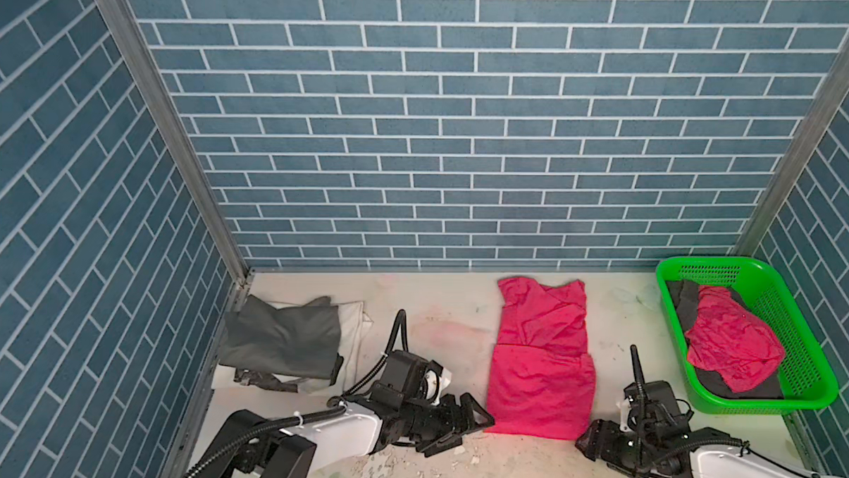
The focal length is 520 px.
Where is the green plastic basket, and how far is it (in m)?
(811, 381), 0.975 m
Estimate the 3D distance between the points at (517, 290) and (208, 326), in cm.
68.6
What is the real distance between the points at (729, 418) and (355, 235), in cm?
86.7
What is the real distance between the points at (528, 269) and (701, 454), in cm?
71.3
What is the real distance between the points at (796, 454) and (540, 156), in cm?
74.1
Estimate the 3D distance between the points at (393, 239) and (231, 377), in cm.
45.1
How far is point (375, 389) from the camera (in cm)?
76.3
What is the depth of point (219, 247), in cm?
118.2
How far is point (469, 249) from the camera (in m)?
1.22
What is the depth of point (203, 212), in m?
1.10
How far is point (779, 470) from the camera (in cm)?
54.5
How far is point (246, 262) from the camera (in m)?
1.25
